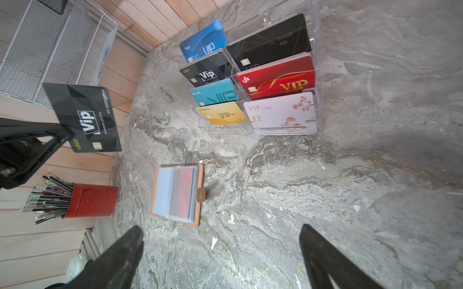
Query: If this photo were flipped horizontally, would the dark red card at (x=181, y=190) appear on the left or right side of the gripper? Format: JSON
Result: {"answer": "right"}
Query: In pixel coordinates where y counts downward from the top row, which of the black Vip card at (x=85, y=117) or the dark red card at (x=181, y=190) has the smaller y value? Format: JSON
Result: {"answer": "the black Vip card"}
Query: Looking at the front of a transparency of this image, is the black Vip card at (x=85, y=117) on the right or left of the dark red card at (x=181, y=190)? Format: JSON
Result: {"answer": "left"}
